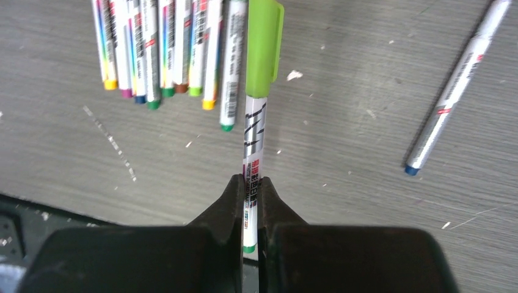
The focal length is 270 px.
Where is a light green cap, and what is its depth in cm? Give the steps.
Position in the image: (265, 76)
Edge pixels: (247, 48), (280, 49)
Size in pixels = sqrt((280 - 247)**2 + (49 - 48)**2) = 33 px
Physical size ~ 1.4 cm
Distance from the camera = focal length * physical size / size in pixels = 270 * 1.4 / 33 = 11.5 cm
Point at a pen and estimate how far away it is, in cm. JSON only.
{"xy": [479, 44], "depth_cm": 16.1}
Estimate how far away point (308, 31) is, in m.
0.180
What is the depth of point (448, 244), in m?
0.234
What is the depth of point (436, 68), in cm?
17.8
